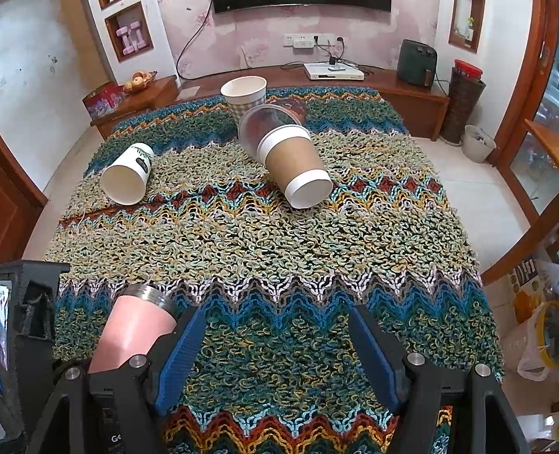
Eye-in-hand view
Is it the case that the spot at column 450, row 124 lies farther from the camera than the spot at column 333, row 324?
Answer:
Yes
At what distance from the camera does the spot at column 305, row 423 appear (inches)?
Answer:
6.3
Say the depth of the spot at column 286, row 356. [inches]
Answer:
7.7
